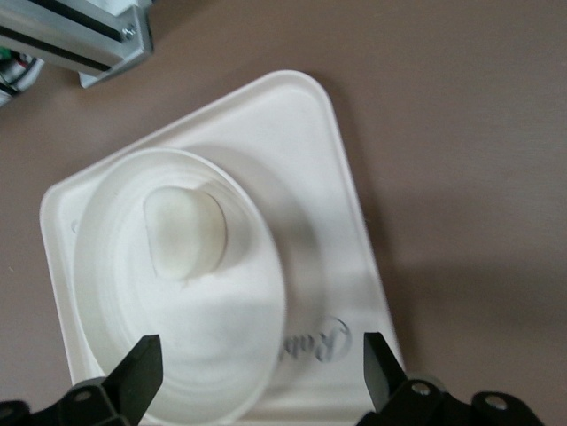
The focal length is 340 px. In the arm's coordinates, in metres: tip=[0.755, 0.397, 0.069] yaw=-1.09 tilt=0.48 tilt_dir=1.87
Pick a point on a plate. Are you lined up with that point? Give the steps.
Plate: pixel (217, 321)
Where the gripper would land: (312, 304)
Gap right in the image ≈ -0.075 m
Gap up in the image ≈ -0.022 m
Image right, in the arm's axes = (cos(yaw), sin(yaw)) = (cos(-1.09), sin(-1.09)) = (0.462, -0.887)
Image up, in the arm's axes = (-sin(yaw), cos(yaw)) = (0.887, 0.462)
Move = gap right · image right + gap up · image up = -0.075 · (0.462, -0.887) + (-0.022) · (0.887, 0.462) = (-0.054, 0.056) m
New position = tip + move = (0.755, 0.397) + (-0.054, 0.056) = (0.701, 0.453) m
Length of the move = √((-0.054)² + 0.056²) = 0.078 m
Lined up (within 0.02 m)? 0.078 ≥ 0.02, so no
